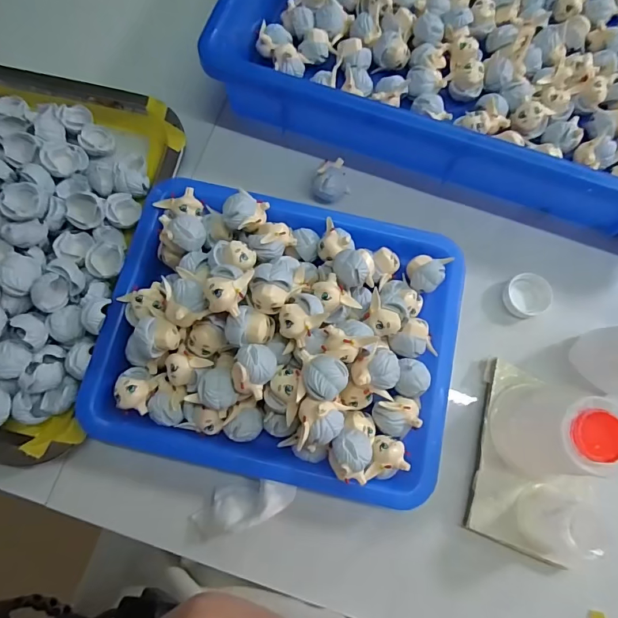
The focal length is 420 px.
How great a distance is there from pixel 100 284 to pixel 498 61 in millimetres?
332

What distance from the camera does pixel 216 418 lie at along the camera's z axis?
9.81 inches

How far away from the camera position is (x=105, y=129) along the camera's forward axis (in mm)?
308

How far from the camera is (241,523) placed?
243mm

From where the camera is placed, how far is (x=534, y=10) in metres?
0.335

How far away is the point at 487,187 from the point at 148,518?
318 mm

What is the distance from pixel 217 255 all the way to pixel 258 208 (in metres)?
0.043

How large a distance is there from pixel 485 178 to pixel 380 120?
0.284ft

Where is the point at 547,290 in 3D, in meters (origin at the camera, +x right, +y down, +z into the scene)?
(0.166, -0.013, 0.293)

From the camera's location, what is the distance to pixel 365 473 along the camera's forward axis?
9.61 inches

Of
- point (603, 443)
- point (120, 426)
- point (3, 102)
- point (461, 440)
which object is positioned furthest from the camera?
point (3, 102)

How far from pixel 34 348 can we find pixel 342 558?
22.8cm

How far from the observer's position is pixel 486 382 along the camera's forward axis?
280 mm

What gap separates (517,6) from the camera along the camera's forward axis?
33.5 centimetres

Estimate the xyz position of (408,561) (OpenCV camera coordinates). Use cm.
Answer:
(6.1, 15.6, 26.1)

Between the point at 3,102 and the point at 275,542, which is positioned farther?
the point at 3,102

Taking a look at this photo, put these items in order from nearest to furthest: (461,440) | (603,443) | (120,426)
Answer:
1. (603,443)
2. (120,426)
3. (461,440)

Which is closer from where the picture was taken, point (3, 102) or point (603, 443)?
point (603, 443)

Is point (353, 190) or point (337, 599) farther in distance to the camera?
point (353, 190)

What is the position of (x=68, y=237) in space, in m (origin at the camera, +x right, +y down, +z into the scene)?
(-0.160, -0.048, 0.275)

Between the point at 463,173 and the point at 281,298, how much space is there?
0.534ft

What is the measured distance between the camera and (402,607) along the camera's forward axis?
10.01 inches

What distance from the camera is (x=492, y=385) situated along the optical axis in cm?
27.8
